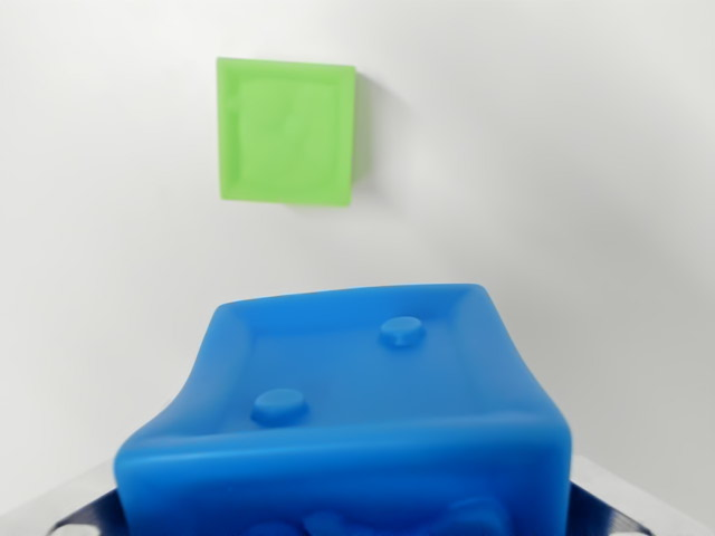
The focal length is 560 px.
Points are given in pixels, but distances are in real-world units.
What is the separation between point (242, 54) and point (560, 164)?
16.1 cm

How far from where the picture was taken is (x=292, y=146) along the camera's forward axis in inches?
9.08

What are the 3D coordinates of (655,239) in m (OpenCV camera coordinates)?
(0.147, -0.015, 0.290)

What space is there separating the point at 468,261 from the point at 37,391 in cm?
24.5

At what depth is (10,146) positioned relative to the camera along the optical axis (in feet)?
0.907

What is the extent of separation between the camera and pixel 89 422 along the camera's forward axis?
31.9cm

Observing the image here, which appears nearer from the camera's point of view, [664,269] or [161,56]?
[161,56]

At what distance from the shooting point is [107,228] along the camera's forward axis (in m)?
0.288

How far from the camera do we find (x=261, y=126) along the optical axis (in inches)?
8.98

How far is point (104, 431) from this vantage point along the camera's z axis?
0.321m

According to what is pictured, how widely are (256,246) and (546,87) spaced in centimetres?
16.1

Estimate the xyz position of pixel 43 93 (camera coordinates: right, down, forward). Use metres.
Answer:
(-0.153, -0.084, 0.269)

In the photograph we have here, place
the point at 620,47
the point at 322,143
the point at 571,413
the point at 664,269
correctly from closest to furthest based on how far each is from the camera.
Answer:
the point at 322,143 → the point at 620,47 → the point at 664,269 → the point at 571,413

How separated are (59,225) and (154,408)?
11.0 centimetres

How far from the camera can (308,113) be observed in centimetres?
22.7

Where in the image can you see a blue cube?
[368,413]

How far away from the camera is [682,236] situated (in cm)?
28.9

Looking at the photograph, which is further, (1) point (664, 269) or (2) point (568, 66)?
(1) point (664, 269)

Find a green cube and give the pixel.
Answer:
(287, 132)
